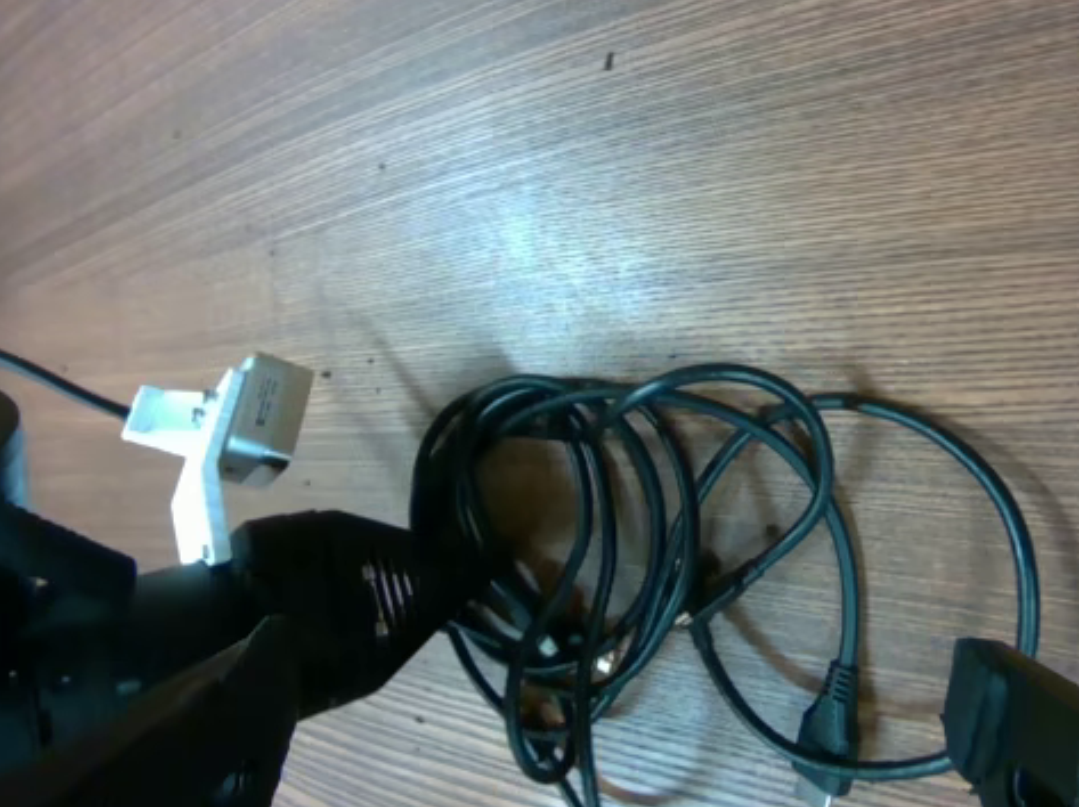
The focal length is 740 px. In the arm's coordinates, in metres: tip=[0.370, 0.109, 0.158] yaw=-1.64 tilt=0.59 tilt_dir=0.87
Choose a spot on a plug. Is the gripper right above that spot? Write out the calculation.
Plug: pixel (829, 735)
Where the gripper would land: (878, 467)
Error right in the picture ≈ -0.012 m
Error up in the picture ≈ -0.093 m
Picture right, in the arm's axes = (cos(yaw), sin(yaw)) = (cos(-1.64), sin(-1.64)) = (-0.069, -0.998)
Picture up, in the arm's axes = (-sin(yaw), cos(yaw)) = (0.998, -0.069)
Move = error right * picture right + error up * picture up = -0.012 * (-0.069, -0.998) + (-0.093) * (0.998, -0.069) = (-0.092, 0.018) m
Goal = tip + move = (0.370, 0.109) + (-0.092, 0.018) = (0.278, 0.127) m
Distance to move = sqrt((-0.092)^2 + 0.018^2) = 0.094 m
Lined up (within 0.02 m)? 0.094 >= 0.02, so no
